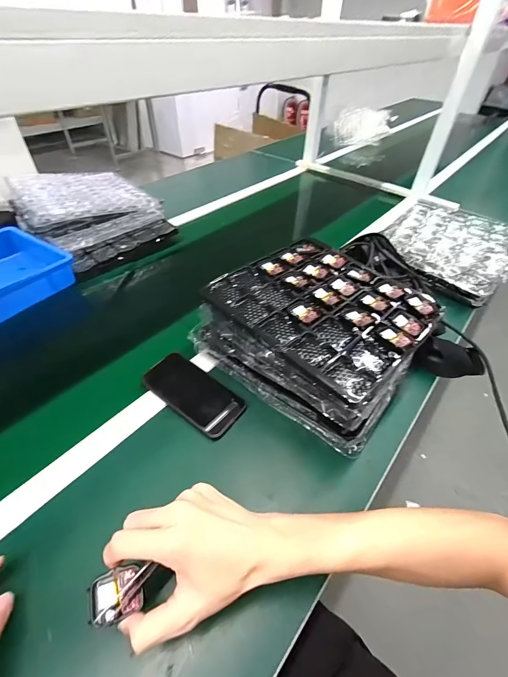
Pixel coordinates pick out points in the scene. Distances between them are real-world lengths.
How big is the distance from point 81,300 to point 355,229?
946 mm

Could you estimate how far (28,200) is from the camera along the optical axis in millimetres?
732

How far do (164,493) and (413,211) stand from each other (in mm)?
914

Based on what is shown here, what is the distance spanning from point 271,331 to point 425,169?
97.6 cm

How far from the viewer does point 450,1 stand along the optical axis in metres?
0.90

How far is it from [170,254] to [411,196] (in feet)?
2.71

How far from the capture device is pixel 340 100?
1.86m

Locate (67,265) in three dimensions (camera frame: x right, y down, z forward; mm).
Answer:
(-386, -151, 648)

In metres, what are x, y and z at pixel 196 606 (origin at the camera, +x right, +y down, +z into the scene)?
(-0.048, 0.223, 0.260)

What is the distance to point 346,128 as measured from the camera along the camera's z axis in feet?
4.98

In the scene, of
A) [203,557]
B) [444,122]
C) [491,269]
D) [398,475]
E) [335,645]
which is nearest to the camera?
[203,557]

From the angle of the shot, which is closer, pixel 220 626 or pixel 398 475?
pixel 220 626

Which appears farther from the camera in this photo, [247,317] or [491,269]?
[491,269]

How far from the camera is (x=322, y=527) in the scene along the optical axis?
1.022 feet

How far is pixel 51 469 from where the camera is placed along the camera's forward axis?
1.346 feet

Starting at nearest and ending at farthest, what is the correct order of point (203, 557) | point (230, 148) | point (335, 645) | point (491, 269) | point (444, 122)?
point (203, 557) < point (335, 645) < point (491, 269) < point (444, 122) < point (230, 148)

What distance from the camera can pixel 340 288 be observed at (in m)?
0.51

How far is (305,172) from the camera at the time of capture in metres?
1.27

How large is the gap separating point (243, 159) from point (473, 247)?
5.912 ft

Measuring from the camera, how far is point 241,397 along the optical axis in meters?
0.49

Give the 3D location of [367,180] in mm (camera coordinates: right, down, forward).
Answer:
(413, -576, 1141)

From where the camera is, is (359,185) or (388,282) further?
(359,185)

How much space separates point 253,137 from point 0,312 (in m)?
1.93
